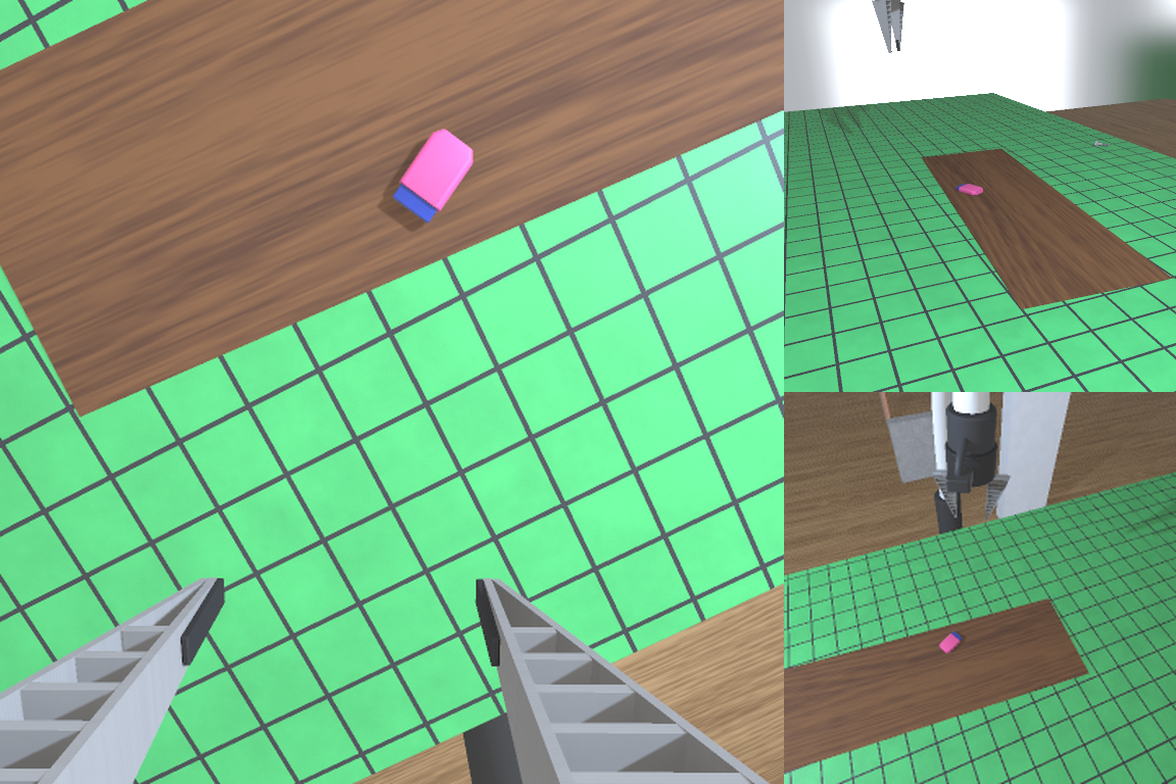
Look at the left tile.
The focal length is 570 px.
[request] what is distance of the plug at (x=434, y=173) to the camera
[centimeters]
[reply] 35.4 centimeters
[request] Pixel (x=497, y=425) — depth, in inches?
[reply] 15.3 inches
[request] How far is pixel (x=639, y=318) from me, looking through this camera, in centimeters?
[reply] 38.0 centimeters
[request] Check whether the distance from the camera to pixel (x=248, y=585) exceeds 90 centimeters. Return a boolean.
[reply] false
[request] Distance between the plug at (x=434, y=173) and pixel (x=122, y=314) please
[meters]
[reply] 0.222 meters
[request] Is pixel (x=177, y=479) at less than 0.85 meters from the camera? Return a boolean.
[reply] true
